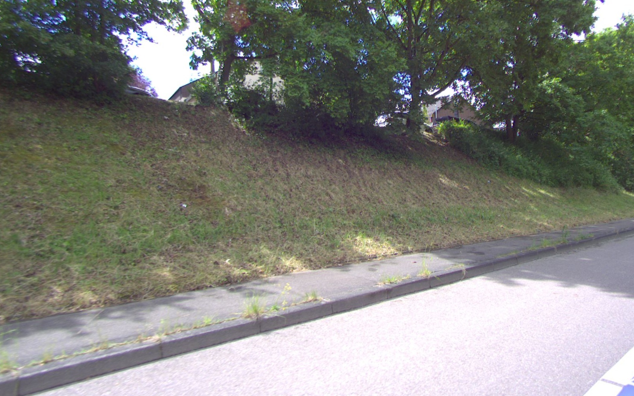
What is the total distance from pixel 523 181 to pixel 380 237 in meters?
13.9

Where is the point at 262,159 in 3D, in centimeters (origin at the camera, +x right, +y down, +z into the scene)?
(-153, -104, 1108)

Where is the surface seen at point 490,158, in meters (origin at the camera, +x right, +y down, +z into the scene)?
(8.79, -1.93, 19.81)

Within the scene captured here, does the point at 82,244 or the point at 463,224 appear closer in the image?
the point at 82,244

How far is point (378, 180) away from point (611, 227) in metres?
7.84

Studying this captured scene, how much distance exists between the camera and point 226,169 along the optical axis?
961 cm

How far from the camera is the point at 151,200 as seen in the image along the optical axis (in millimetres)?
7510

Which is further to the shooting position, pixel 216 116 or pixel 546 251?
pixel 216 116

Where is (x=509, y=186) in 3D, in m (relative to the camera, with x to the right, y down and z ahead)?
(8.73, -0.50, 17.72)

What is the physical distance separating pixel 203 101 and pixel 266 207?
6188mm

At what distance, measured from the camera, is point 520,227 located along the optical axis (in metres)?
12.0

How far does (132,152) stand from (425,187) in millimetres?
9073

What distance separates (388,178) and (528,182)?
10467mm

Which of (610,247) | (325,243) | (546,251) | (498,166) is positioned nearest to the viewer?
(325,243)

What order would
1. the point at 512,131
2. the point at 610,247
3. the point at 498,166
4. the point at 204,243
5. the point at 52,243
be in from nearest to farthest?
the point at 52,243
the point at 204,243
the point at 610,247
the point at 498,166
the point at 512,131

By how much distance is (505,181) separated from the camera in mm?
18008

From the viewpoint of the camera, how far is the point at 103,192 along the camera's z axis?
7.21 metres

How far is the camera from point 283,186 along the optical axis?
983 centimetres

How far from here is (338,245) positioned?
776 cm

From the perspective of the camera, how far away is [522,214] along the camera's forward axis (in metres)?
13.7

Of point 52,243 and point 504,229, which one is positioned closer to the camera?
point 52,243

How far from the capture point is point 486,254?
7.80 metres

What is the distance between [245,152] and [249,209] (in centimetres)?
326
